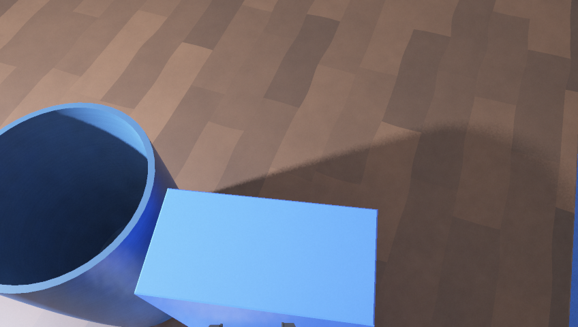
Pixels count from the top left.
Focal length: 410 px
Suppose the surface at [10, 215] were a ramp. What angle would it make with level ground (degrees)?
89
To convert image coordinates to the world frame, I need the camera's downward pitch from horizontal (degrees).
59
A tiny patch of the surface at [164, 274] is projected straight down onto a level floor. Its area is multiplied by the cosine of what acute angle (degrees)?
0
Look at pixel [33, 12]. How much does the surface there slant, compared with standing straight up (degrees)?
90
